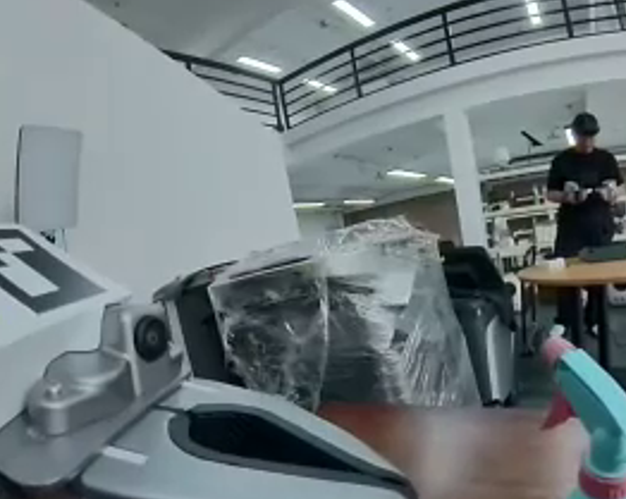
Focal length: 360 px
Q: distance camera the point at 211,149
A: 2.51 m.
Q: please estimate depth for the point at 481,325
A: 1.44 m.
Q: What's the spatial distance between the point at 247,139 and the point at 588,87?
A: 3.21 m.
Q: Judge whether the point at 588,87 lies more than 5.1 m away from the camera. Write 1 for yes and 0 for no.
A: 0
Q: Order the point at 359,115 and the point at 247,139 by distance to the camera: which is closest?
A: The point at 247,139.
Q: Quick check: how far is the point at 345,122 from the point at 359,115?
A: 0.23 m.
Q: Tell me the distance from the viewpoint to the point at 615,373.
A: 1.48 m.
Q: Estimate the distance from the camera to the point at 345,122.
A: 4.52 m.
